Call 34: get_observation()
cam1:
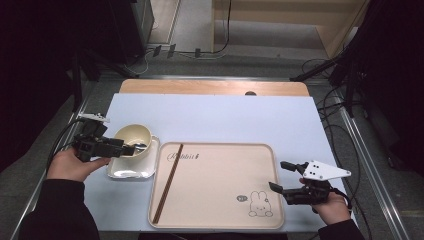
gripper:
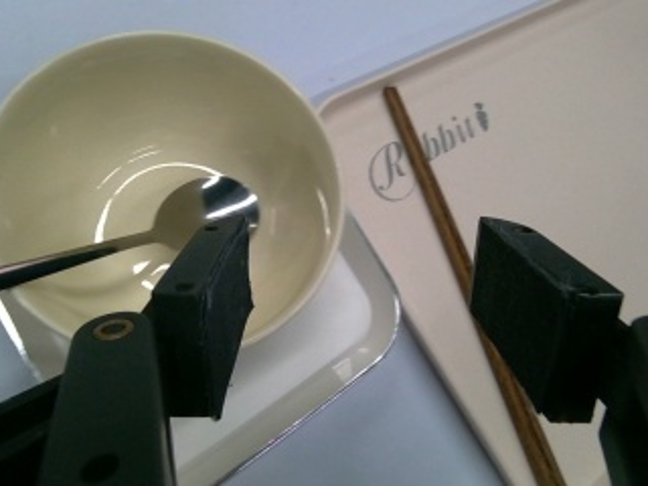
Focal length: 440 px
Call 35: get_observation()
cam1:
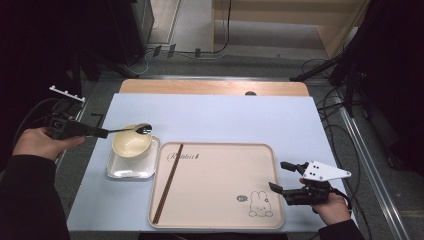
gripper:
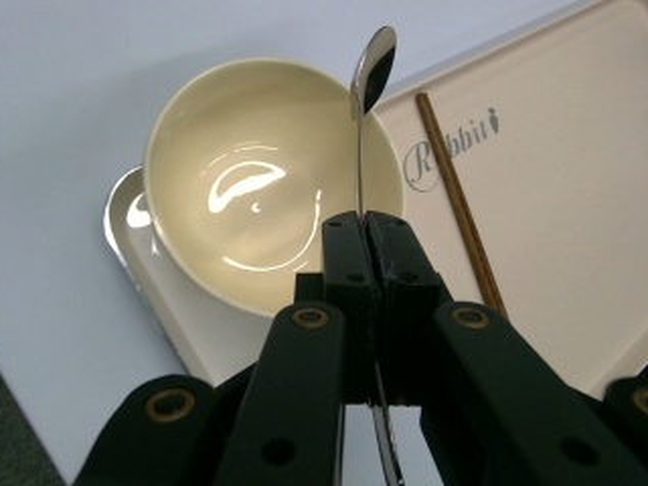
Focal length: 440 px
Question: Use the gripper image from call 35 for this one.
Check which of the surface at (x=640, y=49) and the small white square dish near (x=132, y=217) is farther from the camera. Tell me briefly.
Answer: The surface at (x=640, y=49) is the farther one.

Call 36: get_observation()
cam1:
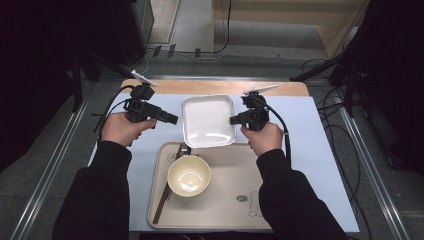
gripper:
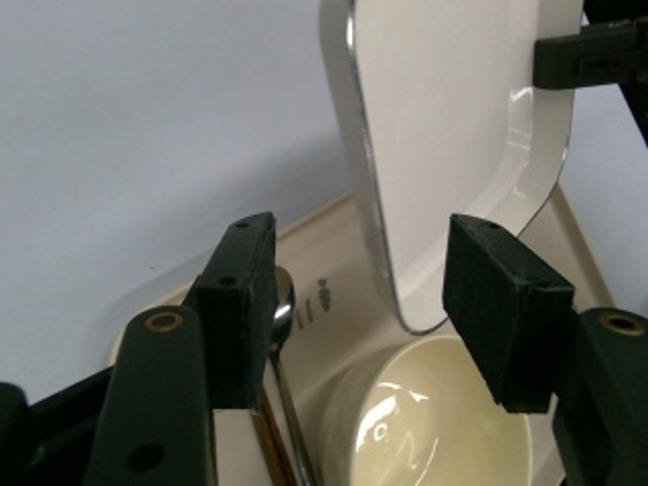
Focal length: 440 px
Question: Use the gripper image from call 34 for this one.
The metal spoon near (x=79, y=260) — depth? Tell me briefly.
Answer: Approximately 14.7 cm.

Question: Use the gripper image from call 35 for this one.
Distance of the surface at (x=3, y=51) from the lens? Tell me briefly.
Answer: The surface at (x=3, y=51) sits about 22.6 cm away.

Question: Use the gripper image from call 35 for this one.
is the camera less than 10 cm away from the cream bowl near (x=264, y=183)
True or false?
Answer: False

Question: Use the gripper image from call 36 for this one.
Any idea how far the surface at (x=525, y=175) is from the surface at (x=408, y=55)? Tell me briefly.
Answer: 10.7 cm or so.

